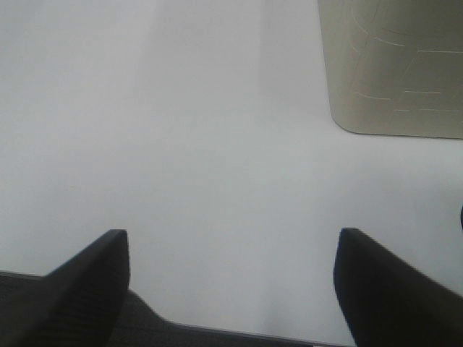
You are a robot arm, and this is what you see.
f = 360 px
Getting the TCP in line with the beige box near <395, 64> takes 15.5 centimetres to the right and 3.6 centimetres up.
